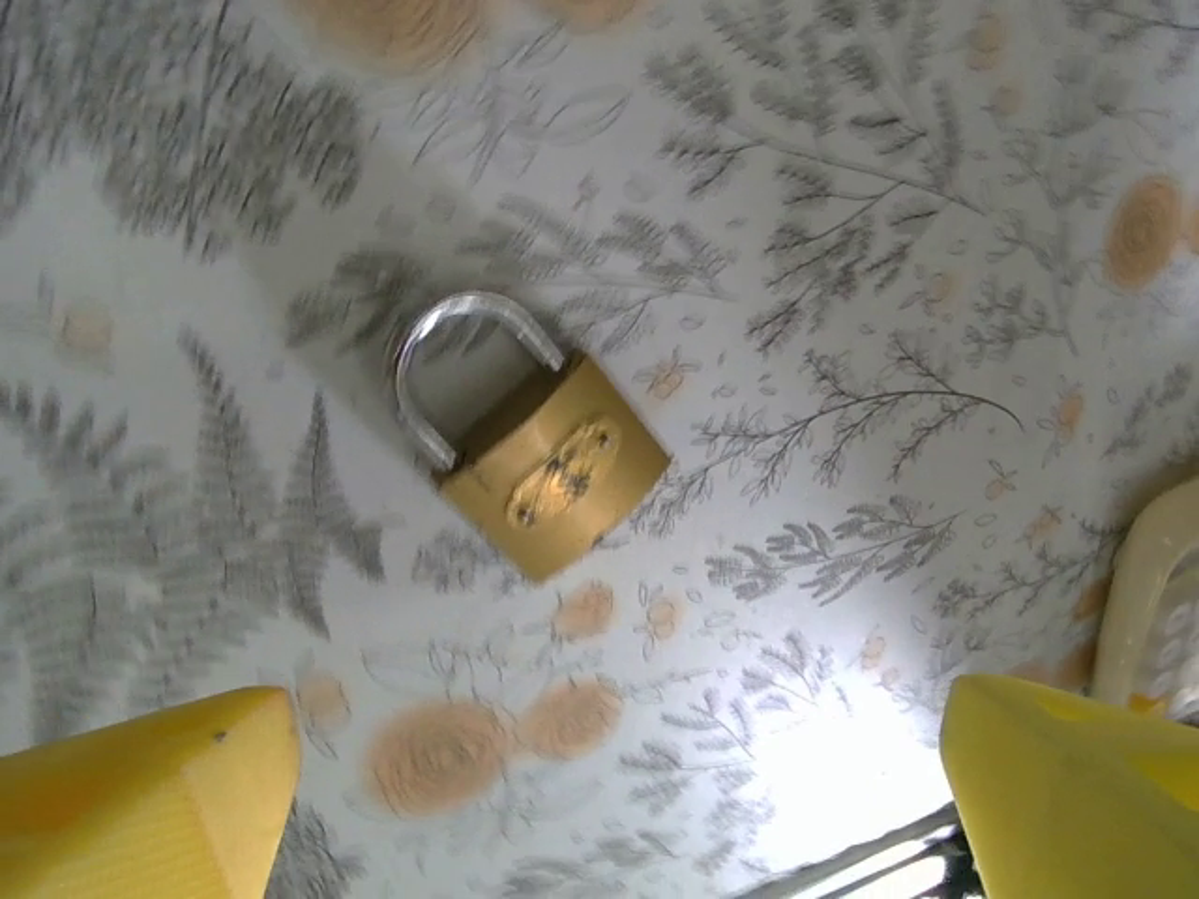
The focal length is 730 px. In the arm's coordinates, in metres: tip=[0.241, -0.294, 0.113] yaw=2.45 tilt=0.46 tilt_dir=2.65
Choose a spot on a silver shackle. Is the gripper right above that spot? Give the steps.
Silver shackle: pixel (480, 304)
Going straight down, the gripper lands at: (453, 486)
Error right in the picture ≈ 0.013 m
Error up in the picture ≈ 0.038 m
Picture right, in the arm's axes = (cos(yaw), sin(yaw)) = (cos(2.45), sin(2.45)) = (-0.770, 0.638)
Picture up, in the arm's axes = (-sin(yaw), cos(yaw)) = (-0.638, -0.770)
Move = error right * picture right + error up * picture up = 0.013 * (-0.770, 0.638) + 0.038 * (-0.638, -0.770) = (-0.034, -0.021) m
New position = tip + move = (0.241, -0.294) + (-0.034, -0.021) = (0.207, -0.315) m
Length of the move = sqrt((-0.034)^2 + (-0.021)^2) = 0.040 m
Lined up (within 0.02 m)? 0.040 >= 0.02, so no
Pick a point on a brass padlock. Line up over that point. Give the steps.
Brass padlock: pixel (555, 467)
Going straight down, the gripper lands at: (453, 486)
Error right in the picture ≈ 0.023 m
Error up in the picture ≈ 0.002 m
Picture right, in the arm's axes = (cos(yaw), sin(yaw)) = (cos(2.45), sin(2.45)) = (-0.770, 0.638)
Picture up, in the arm's axes = (-sin(yaw), cos(yaw)) = (-0.638, -0.770)
Move = error right * picture right + error up * picture up = 0.023 * (-0.770, 0.638) + 0.002 * (-0.638, -0.770) = (-0.019, 0.013) m
New position = tip + move = (0.241, -0.294) + (-0.019, 0.013) = (0.222, -0.281) m
Length of the move = sqrt((-0.019)^2 + 0.013^2) = 0.023 m
Lined up before the move (within 0.02 m)? 0.023 >= 0.02, so no
